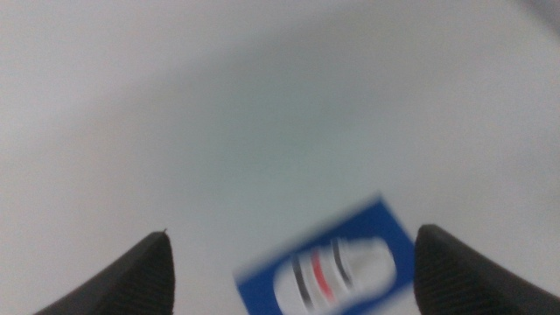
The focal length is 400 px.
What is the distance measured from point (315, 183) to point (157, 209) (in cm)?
20.4

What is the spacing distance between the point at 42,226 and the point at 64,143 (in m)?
0.124

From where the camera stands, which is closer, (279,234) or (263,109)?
(279,234)

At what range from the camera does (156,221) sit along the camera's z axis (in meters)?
0.497

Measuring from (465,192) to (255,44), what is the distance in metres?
0.371

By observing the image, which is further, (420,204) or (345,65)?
(345,65)

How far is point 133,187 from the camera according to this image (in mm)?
523

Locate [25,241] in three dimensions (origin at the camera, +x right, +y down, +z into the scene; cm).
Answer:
(-30.1, 9.9, 47.2)

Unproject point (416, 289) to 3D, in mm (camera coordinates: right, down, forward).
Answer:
(41, 39, 119)

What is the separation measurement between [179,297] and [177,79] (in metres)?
0.313

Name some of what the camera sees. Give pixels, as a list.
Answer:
- shoe [328, 277]

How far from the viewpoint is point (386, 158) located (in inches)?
20.83

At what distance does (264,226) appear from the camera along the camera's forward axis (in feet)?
1.613

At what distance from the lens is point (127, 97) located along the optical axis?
0.567 metres

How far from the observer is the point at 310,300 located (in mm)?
407

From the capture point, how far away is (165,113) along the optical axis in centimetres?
59.0

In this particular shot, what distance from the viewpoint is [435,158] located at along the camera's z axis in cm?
52.7
